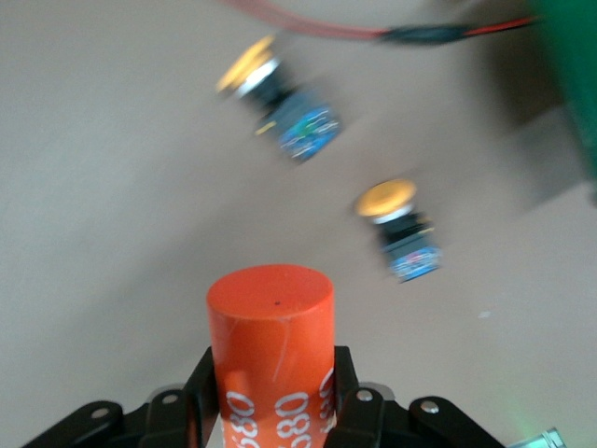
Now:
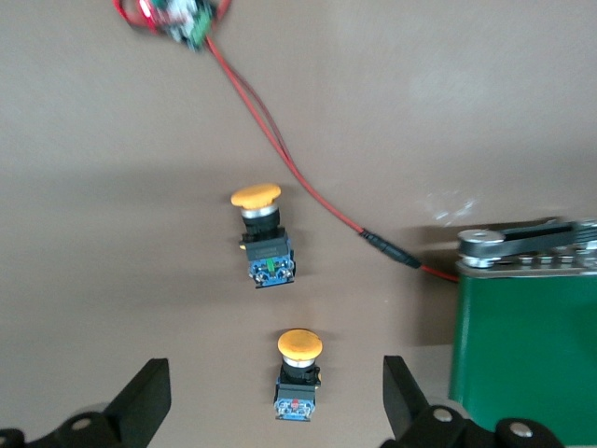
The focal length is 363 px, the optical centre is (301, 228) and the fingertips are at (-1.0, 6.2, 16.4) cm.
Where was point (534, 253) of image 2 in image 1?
out of view
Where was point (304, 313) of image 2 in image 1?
[374, 163]
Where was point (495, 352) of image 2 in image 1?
out of view
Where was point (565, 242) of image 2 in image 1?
out of view
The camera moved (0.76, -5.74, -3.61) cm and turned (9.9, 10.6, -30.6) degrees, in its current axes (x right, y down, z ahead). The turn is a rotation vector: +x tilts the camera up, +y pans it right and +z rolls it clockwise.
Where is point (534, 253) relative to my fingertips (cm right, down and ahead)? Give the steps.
In image 1: out of view, so can't triangulate
Estimated depth ≈ 26.1 cm
Right of the camera ≈ 17.0 cm
Down from the camera ≈ 1.8 cm
Offset = (right, down, depth) - fingertips = (17.0, 1.8, 26.1) - (-1.0, 6.2, 16.4) = (18.0, -4.4, 9.7) cm
If I closed now, would that point be between the fingertips? no
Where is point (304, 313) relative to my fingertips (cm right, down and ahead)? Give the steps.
In image 1: (374, 163)
Lens distortion: small
With the camera's turn undone = (374, 163) rotated by (-9.9, -10.6, 30.6) degrees = (314, 252)
Shift in y = 252 - 313 = -61 px
Pixels from centre = 252 - 228 = 24 px
Depth = (focal length * move down - pixels from centre * move ahead) / shift = (363 * (-5.74) - 24 * (-3.61)) / (-61) = (-2083.62 - (-86.64)) / (-61) = -1996.98 / (-61) = 32.7 cm
Right of the camera = (x - centre x) * depth / focal length = (304 - 301) * 32.7 / 363 = 0.3 cm
Down from the camera = (y - centre y) * depth / focal length = (313 - 228) * 32.7 / 363 = 7.7 cm
Offset = (right, down, depth) - fingertips = (0.3, 7.7, 32.7) - (-1.0, 6.2, 16.4) = (1.3, 1.5, 16.3) cm
If I closed now, would that point be between the fingertips? no
